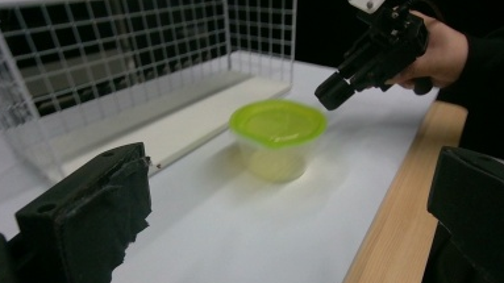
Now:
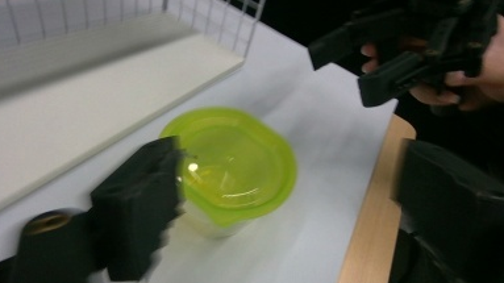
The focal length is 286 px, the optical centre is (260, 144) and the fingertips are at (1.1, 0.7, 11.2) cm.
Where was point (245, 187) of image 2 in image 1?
[290, 134]
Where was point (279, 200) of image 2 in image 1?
[313, 133]
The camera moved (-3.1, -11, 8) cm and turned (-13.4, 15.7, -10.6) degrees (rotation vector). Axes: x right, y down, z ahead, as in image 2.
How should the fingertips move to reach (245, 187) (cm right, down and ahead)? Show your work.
Same point in image 1: (290, 134)
Lens distortion: small
With the camera's turn undone = (290, 134) rotated by (13.4, -15.7, 10.6) degrees = (219, 63)
Disparity in y = 63 - 187 = -124 px
Pixels from centre = 63 - 144 = -81 px
Depth = (focal length * move down - pixels from centre * move ahead) / disparity = (286 * (-11) - (-81) * 8) / (-124) = (-3146 - (-648)) / (-124) = -2498 / (-124) = 20.1 cm
Right of the camera = (x - centre x) * depth / focal length = (245 - 260) * 20.1 / 286 = -1.1 cm
Down from the camera = (y - centre y) * depth / focal length = (187 - 144) * 20.1 / 286 = 3.0 cm
From the fingertips = (right, down, depth) - fingertips = (-1.1, 3.0, 20.1) - (1.1, 0.7, 11.2) = (-2.2, 2.3, 8.9) cm
Would the fingertips close on that exact spot? no
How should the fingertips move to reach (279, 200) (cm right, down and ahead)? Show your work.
Same point in image 1: (313, 133)
Lens distortion: small
With the camera's turn undone = (313, 133) rotated by (13.4, -15.7, 10.6) degrees = (242, 68)
Disparity in y = 68 - 200 = -132 px
Pixels from centre = 68 - 144 = -76 px
Depth = (focal length * move down - pixels from centre * move ahead) / disparity = (286 * (-11) - (-76) * 8) / (-132) = (-3146 - (-608)) / (-132) = -2538 / (-132) = 19.2 cm
Right of the camera = (x - centre x) * depth / focal length = (279 - 260) * 19.2 / 286 = 1.3 cm
Down from the camera = (y - centre y) * depth / focal length = (200 - 144) * 19.2 / 286 = 3.8 cm
From the fingertips = (right, down, depth) - fingertips = (1.3, 3.8, 19.2) - (1.1, 0.7, 11.2) = (0.2, 3.1, 8.0) cm
Would the fingertips close on that exact spot? no
